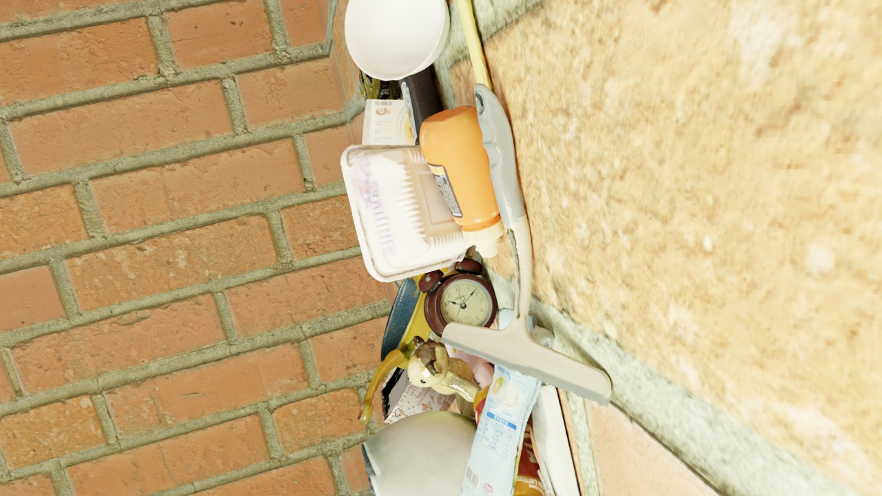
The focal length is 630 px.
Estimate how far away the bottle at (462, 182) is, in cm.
61.0
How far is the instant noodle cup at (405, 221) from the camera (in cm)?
64.9
